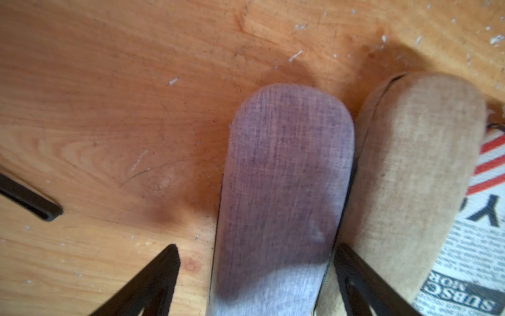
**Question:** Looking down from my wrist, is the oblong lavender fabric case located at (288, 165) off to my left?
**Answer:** no

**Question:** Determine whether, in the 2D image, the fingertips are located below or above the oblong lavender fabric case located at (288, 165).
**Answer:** below

